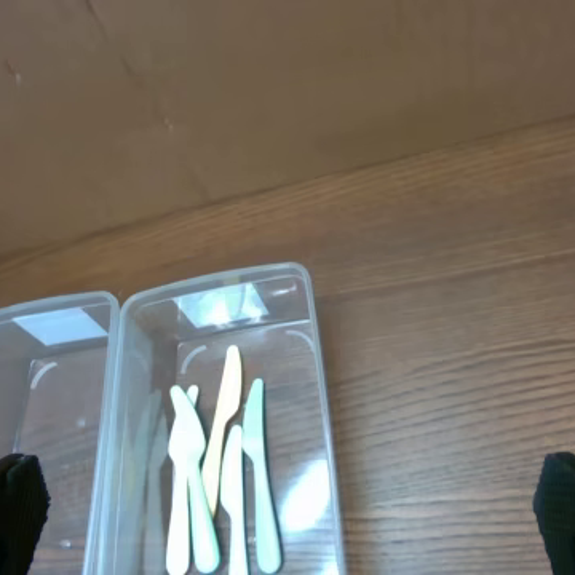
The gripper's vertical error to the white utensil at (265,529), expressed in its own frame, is 310 millimetres down.
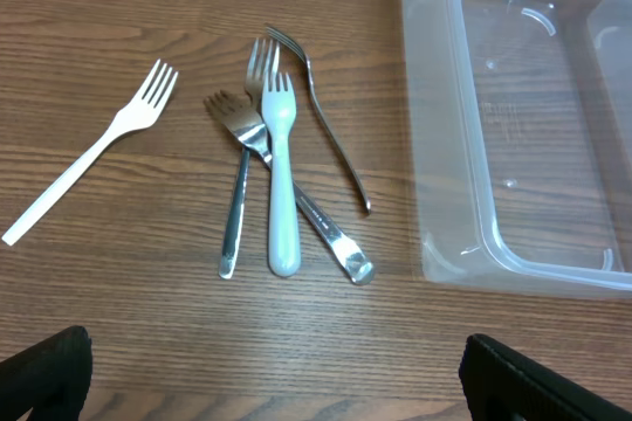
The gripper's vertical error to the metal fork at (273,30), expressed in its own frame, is 68 millimetres up.
